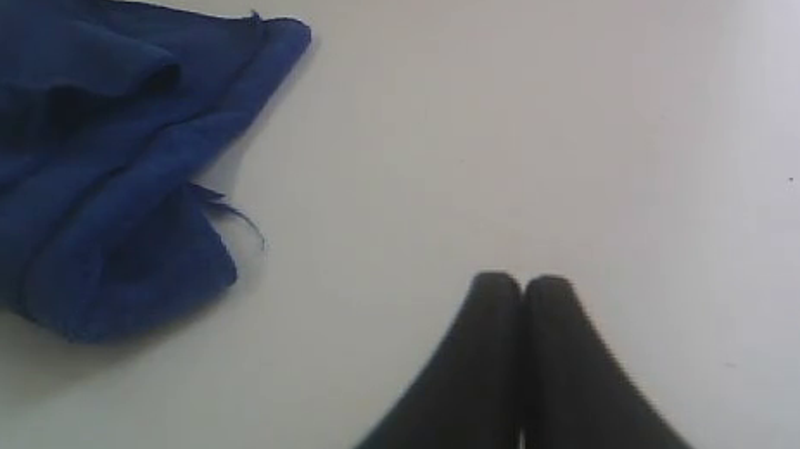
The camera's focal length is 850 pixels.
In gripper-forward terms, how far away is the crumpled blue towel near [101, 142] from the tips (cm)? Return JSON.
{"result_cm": 25.3}

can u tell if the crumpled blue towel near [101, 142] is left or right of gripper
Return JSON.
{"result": "left"}

